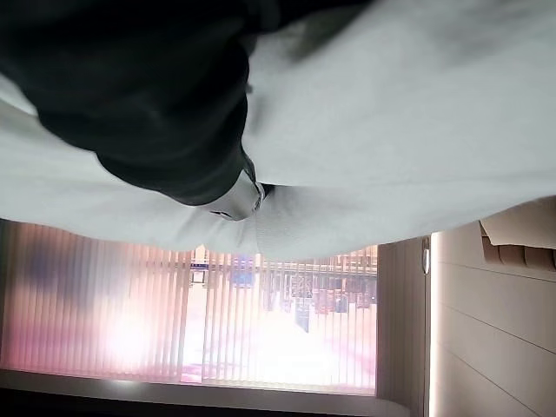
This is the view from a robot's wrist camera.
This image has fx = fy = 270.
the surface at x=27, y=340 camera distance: 1.53 metres.
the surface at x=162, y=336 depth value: 1.56 metres.
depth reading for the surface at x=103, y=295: 1.54 metres.
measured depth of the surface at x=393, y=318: 1.71 metres.
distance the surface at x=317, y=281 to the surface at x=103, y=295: 1.22 metres.
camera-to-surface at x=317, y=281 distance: 1.61 metres.
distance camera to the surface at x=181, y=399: 1.58 metres.
